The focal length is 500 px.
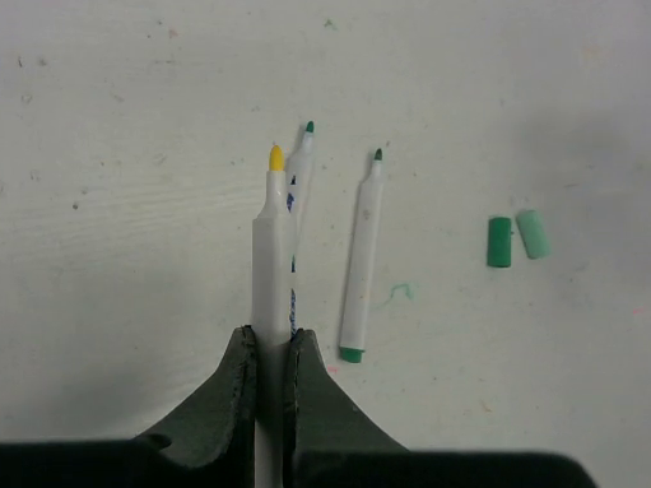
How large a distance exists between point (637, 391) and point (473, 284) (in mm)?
189

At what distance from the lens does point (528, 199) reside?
0.331 metres

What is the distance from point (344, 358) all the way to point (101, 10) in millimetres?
192

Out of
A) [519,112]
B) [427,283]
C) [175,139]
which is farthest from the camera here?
[519,112]

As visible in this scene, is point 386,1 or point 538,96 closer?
point 386,1

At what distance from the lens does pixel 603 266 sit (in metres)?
0.366

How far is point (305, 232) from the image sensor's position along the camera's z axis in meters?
0.247

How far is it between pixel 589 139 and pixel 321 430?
368mm

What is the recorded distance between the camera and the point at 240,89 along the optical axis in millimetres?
236

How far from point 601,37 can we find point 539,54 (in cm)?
8.1

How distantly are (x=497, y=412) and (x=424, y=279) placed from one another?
9.9 centimetres

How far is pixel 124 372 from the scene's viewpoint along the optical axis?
200mm

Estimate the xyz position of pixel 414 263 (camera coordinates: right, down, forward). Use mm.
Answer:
(50, 11, 280)

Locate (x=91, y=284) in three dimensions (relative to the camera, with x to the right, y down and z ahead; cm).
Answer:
(-9.5, 1.6, 19.7)

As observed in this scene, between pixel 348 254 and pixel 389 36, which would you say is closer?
pixel 348 254

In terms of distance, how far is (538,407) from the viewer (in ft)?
1.051

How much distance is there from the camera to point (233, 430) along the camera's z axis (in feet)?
0.249

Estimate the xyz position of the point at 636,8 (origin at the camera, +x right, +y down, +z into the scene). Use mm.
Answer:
(256, -194, 416)

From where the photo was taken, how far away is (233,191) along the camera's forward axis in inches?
9.06

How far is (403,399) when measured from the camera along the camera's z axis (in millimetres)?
268

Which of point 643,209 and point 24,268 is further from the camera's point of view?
point 643,209

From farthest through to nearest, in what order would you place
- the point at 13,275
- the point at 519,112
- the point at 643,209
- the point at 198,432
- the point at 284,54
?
the point at 643,209 → the point at 519,112 → the point at 284,54 → the point at 13,275 → the point at 198,432

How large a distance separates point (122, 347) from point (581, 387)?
0.303m
